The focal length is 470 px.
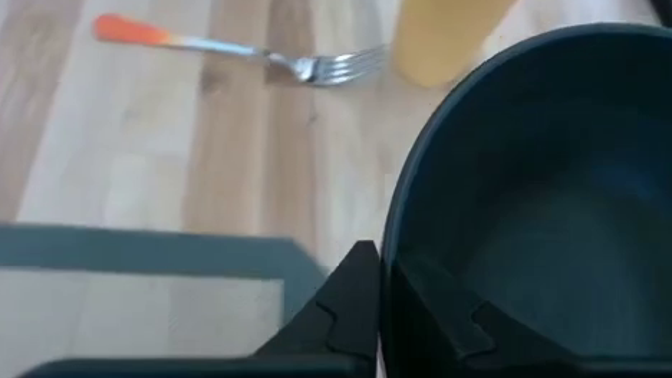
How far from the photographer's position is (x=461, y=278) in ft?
0.44

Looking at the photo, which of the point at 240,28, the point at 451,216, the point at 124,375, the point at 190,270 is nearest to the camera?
the point at 124,375

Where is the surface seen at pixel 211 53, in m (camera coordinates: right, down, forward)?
(-0.088, -0.096, 0.328)

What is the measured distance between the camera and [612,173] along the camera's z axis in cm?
14.3

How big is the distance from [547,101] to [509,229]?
39 mm

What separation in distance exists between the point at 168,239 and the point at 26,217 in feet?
0.25

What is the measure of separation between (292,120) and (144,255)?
0.12 m

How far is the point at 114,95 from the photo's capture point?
300 mm

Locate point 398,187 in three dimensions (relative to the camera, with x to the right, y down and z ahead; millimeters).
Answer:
(14, 0, 104)

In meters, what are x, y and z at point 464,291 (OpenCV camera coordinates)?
(0.022, 0.017, 0.079)

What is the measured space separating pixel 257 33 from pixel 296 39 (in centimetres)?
2.9

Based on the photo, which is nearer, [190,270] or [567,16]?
[190,270]

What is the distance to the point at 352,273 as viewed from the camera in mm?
86

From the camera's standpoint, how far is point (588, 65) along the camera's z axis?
0.410 feet

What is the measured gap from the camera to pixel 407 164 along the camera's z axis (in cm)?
10.6

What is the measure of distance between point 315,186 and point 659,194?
0.19 metres

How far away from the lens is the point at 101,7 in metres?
0.33

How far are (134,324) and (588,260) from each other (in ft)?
0.69

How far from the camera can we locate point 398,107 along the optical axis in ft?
1.08

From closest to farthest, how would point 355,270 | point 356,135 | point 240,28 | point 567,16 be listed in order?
1. point 355,270
2. point 356,135
3. point 240,28
4. point 567,16

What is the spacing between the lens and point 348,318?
0.07 metres

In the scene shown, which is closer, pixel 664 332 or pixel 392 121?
pixel 664 332

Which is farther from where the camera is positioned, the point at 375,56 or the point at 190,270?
the point at 375,56
